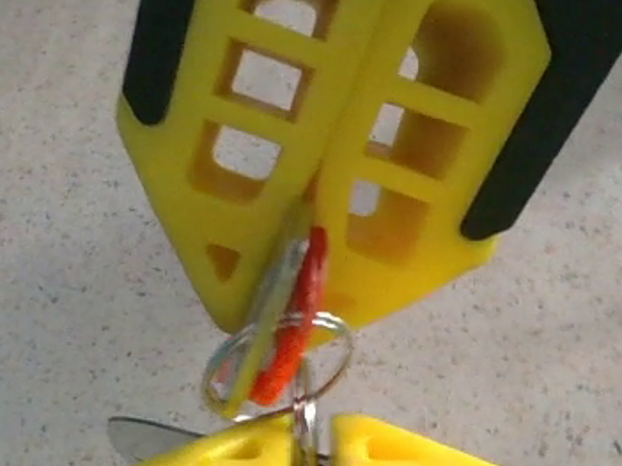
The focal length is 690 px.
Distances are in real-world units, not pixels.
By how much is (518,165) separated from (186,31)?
0.140 feet

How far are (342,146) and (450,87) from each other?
0.057 feet

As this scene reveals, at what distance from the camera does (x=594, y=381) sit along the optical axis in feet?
0.963

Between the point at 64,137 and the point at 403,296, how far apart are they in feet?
1.363

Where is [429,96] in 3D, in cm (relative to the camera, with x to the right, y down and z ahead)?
(1.4, -1.6, 8.0)

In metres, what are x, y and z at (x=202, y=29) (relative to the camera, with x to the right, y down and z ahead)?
(-0.012, -0.023, 0.078)

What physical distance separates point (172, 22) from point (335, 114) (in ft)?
0.071

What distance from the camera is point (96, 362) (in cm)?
35.5

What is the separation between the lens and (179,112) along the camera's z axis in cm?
8.3

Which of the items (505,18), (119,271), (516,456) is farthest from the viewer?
(119,271)

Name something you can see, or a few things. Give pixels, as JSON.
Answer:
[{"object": "small silver split ring", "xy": [344, 360]}]

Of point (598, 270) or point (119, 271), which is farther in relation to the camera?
point (119, 271)

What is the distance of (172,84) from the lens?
81 mm

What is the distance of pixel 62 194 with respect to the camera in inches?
16.95

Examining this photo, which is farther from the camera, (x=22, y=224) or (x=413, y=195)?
(x=22, y=224)

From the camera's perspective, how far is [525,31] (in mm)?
76

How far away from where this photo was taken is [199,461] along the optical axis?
0.251 feet

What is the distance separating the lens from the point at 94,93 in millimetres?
482
